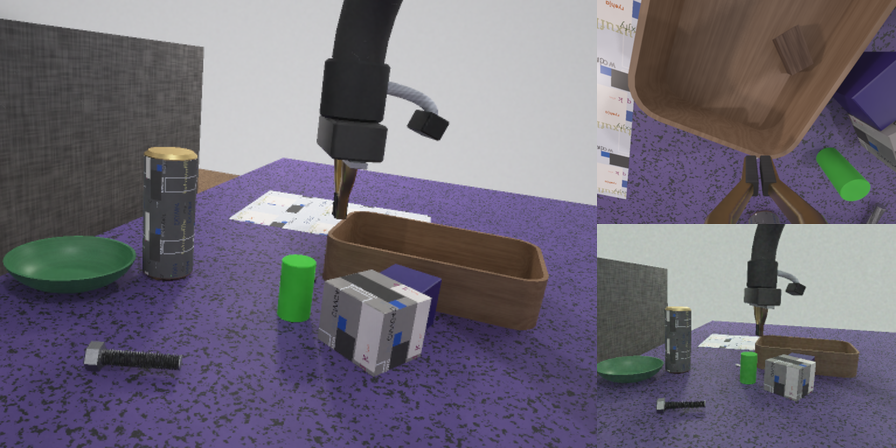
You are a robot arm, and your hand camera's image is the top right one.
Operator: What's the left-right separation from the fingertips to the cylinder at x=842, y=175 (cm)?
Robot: right by 9.6 cm
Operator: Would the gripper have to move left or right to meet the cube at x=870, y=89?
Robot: right
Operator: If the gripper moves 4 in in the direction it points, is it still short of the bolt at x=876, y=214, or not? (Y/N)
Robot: N
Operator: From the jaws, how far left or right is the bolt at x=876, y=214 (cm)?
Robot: right by 20.4 cm
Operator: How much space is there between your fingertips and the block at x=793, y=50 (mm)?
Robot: 105 mm
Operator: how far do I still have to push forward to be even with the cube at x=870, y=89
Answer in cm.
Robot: 2.4 cm
